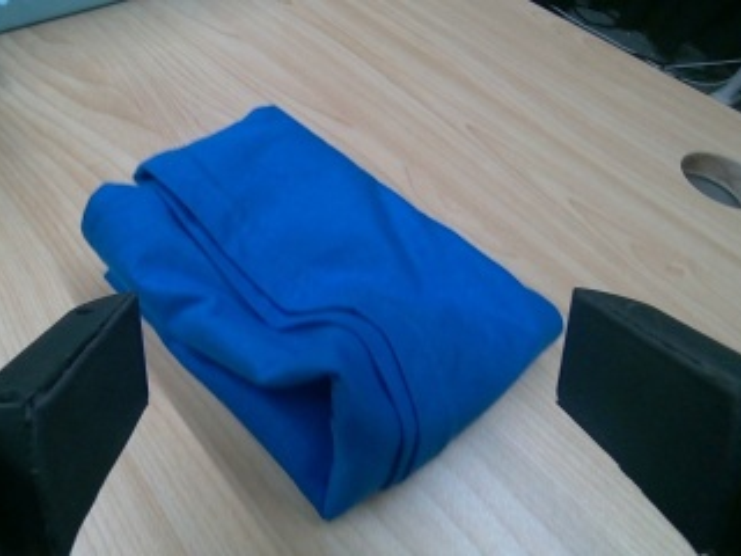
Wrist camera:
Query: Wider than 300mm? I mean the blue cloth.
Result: No
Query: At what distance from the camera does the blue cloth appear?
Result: About 163mm
